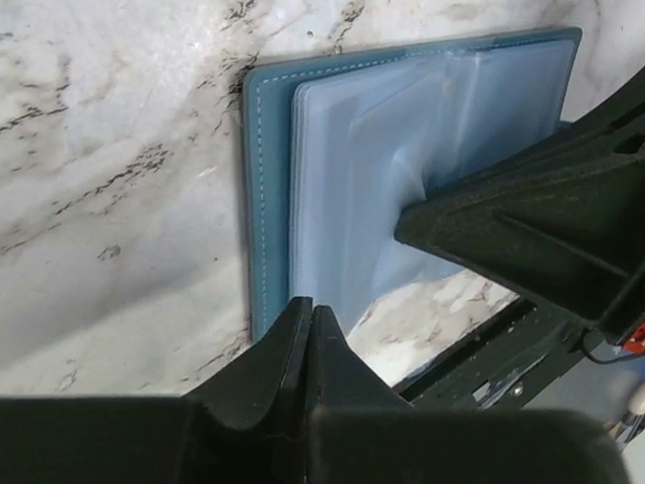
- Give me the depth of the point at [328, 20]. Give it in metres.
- 0.146 m.
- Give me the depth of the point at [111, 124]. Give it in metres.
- 0.124 m.
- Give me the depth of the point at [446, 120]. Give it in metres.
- 0.186 m.
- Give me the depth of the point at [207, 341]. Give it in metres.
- 0.177 m.
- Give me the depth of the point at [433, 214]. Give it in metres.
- 0.184 m.
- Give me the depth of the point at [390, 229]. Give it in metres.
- 0.194 m.
